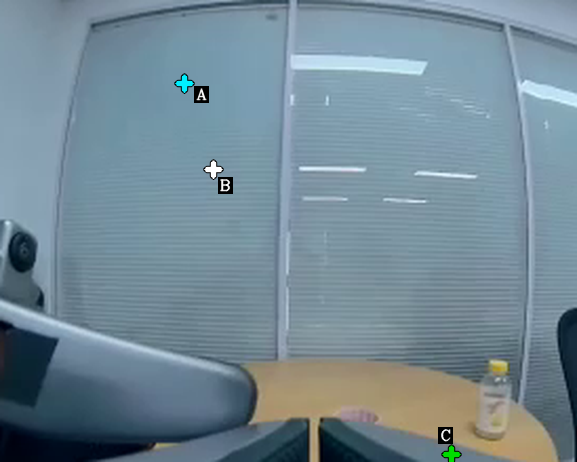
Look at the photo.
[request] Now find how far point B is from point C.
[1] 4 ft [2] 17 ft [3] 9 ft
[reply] [1]
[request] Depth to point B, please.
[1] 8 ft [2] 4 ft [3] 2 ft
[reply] [2]
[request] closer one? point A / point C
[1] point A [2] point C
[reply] [2]
